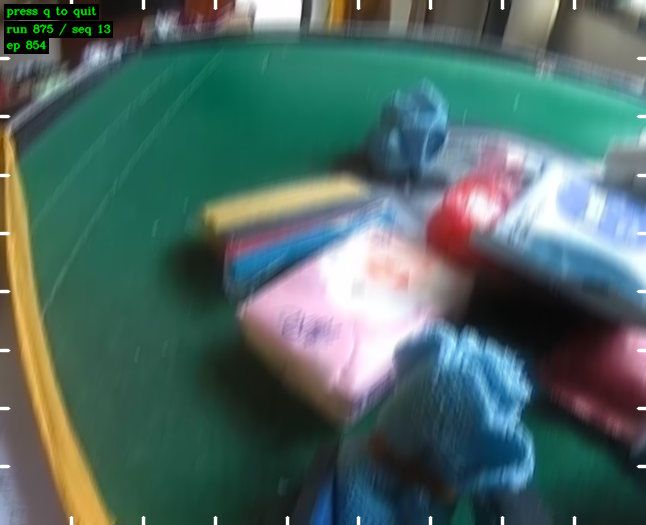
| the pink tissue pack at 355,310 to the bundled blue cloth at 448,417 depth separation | 6.6cm. |
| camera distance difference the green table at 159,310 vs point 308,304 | 3.4cm. |
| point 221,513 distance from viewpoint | 12.1cm. |
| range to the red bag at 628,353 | 14.3cm. |
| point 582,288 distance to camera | 13.6cm. |
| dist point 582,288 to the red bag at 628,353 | 4.0cm. |
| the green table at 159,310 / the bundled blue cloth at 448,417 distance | 14.3cm. |
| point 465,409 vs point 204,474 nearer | Point 465,409. |
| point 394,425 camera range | 9.2cm. |
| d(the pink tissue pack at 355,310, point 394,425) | 6.2cm. |
